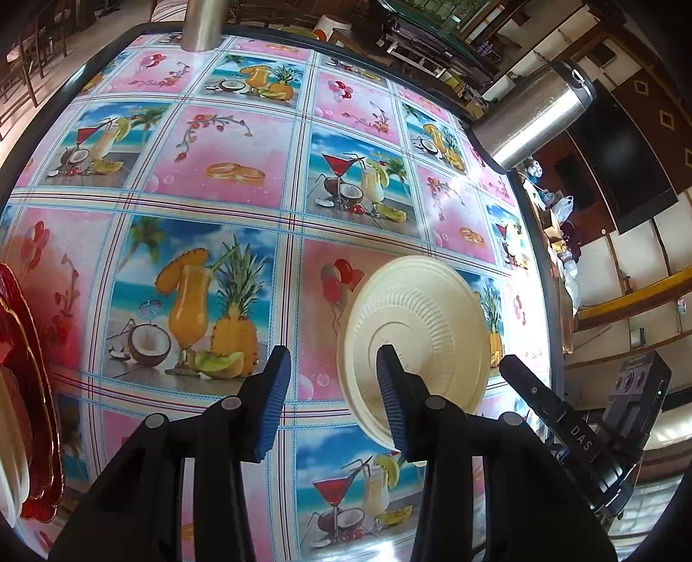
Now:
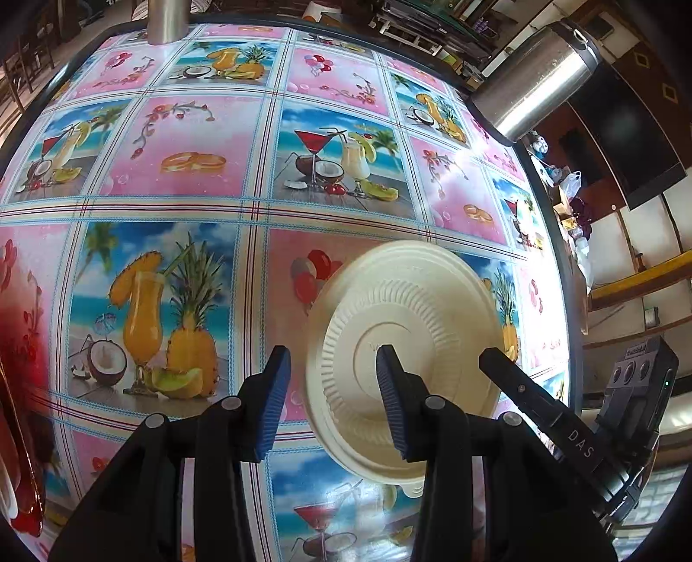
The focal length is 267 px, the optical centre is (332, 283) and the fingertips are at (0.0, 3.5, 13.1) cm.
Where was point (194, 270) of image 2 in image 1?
[240, 267]
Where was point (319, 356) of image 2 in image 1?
[343, 346]
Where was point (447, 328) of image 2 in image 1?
[444, 331]
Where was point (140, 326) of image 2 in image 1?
[187, 312]
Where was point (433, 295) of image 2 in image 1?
[434, 303]
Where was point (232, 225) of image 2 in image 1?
[272, 232]
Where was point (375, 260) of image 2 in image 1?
[390, 270]
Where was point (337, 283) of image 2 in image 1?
[359, 289]
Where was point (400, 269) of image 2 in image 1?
[410, 279]
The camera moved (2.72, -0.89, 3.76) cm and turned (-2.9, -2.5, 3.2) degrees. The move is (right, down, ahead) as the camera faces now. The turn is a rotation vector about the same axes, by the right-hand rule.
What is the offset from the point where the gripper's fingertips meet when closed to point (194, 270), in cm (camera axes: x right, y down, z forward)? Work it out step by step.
Same point in image 1: (240, 267)
Lens distortion: too large to triangulate
Depth by eye ≈ 15.5 cm
Right of the camera ≈ -8.8 cm
Down from the camera ≈ -0.8 cm
From the fingertips = (right, down, depth) − fingertips = (-8.8, -0.8, 15.5) − (0.0, 3.5, 13.1) = (-8.8, -4.3, 2.4) cm
Between the fingers? no
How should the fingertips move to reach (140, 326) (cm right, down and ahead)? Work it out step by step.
Same point in image 1: (187, 312)
Lens distortion: too large to triangulate
Depth by eye ≈ 13.4 cm
Right of the camera ≈ -12.0 cm
Down from the camera ≈ 2.7 cm
From the fingertips = (right, down, depth) − fingertips = (-12.0, 2.7, 13.4) − (0.0, 3.5, 13.1) = (-12.0, -0.8, 0.3) cm
Between the fingers? no
